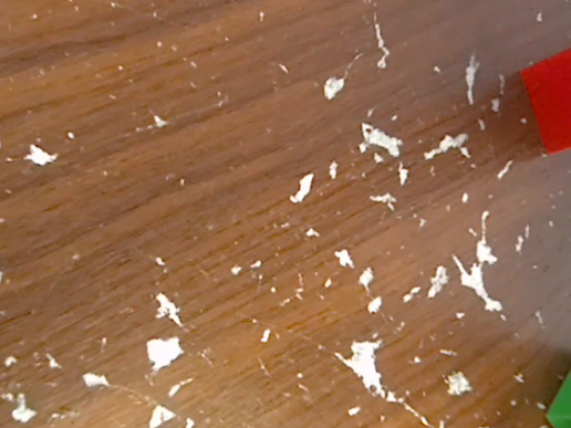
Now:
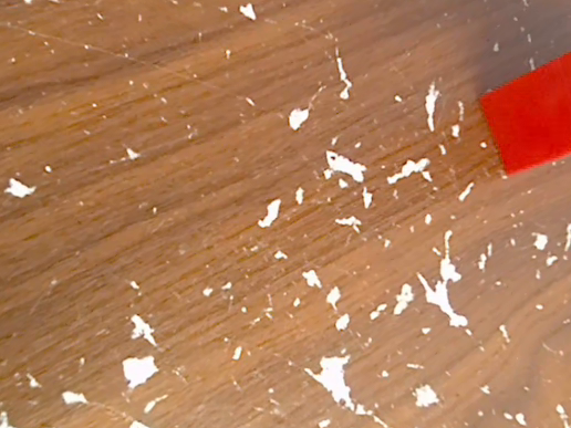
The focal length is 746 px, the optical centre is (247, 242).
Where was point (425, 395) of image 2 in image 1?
[457, 382]
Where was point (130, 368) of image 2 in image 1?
[154, 350]
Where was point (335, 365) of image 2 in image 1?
[366, 350]
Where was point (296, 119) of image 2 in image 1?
[330, 89]
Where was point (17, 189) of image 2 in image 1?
[37, 156]
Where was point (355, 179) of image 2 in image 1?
[391, 154]
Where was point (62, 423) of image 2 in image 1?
[82, 406]
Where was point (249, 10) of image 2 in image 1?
out of view
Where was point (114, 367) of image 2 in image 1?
[137, 348]
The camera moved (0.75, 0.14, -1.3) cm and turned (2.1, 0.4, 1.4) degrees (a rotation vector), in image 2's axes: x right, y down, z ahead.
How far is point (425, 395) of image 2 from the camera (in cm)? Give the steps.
Match in image 1: (457, 382)
Lens distortion: small, but non-square pixels can throw off triangulation
Depth by eye ≈ 26.5 cm
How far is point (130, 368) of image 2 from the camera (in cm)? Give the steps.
Match in image 1: (154, 350)
Lens distortion: small, but non-square pixels can throw off triangulation
Depth by eye ≈ 21.1 cm
